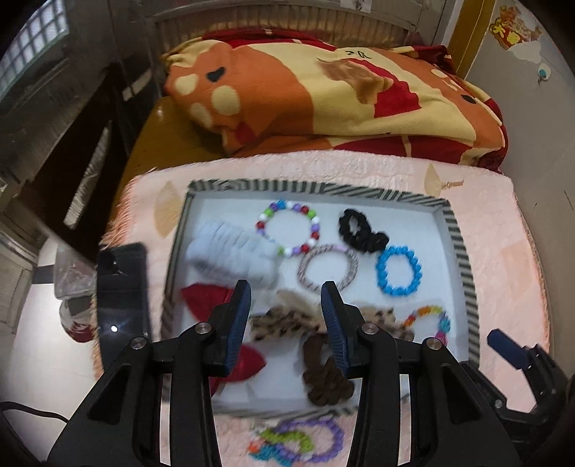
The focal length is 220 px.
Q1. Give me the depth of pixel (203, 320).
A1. 17.8 centimeters

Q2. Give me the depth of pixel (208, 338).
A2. 7.1 centimeters

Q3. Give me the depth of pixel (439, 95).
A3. 23.9 centimeters

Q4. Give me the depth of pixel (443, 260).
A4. 23.4 centimeters

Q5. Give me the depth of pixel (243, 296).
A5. 10.2 centimeters

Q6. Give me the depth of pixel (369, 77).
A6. 22.7 centimeters

